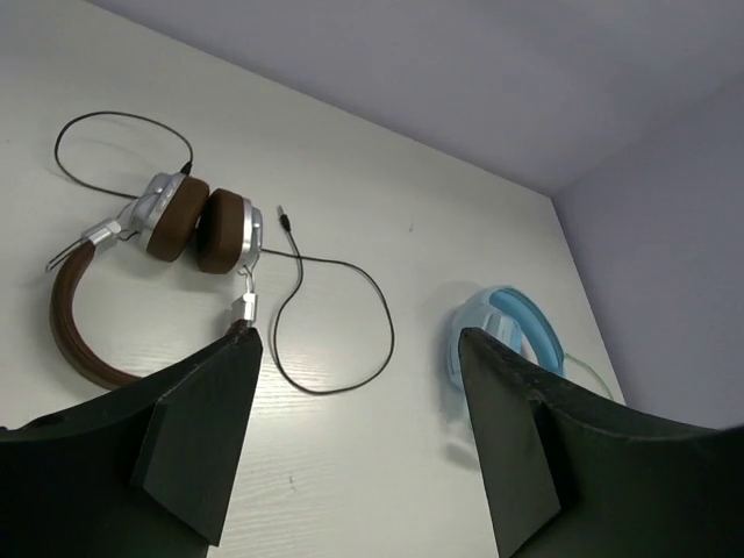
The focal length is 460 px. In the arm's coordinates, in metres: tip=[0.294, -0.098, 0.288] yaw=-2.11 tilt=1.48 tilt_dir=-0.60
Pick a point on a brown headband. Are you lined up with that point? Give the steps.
Brown headband: at (71, 343)
Where the gripper would land if lowered vertically: (154, 470)
Error right in the picture ≈ -0.081 m
Error up in the picture ≈ 0.071 m
Picture right, in the arm's axes = (cos(yaw), sin(yaw)) = (cos(-2.11), sin(-2.11)) = (-0.513, -0.858)
Picture up, in the arm's axes = (-sin(yaw), cos(yaw)) = (0.858, -0.513)
Move = error right * picture right + error up * picture up = -0.081 * (-0.513, -0.858) + 0.071 * (0.858, -0.513) = (0.102, 0.033) m
Target = tip + move = (0.294, -0.098) + (0.102, 0.033) = (0.396, -0.065) m
Distance to move = sqrt(0.102^2 + 0.033^2) = 0.107 m
Lined up (within 0.02 m)? 0.107 >= 0.02, so no
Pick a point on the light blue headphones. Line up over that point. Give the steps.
Light blue headphones: at (486, 313)
Where the gripper would land if lowered vertically: (154, 470)
Error right in the picture ≈ 0.317 m
Error up in the picture ≈ 0.202 m
Picture right, in the arm's axes = (cos(yaw), sin(yaw)) = (cos(-2.11), sin(-2.11)) = (-0.513, -0.858)
Picture up, in the arm's axes = (-sin(yaw), cos(yaw)) = (0.858, -0.513)
Move = error right * picture right + error up * picture up = 0.317 * (-0.513, -0.858) + 0.202 * (0.858, -0.513) = (0.011, -0.376) m
Target = tip + move = (0.294, -0.098) + (0.011, -0.376) = (0.305, -0.474) m
Distance to move = sqrt(0.011^2 + (-0.376)^2) = 0.376 m
Lined up before moving (within 0.02 m)? 0.376 >= 0.02, so no
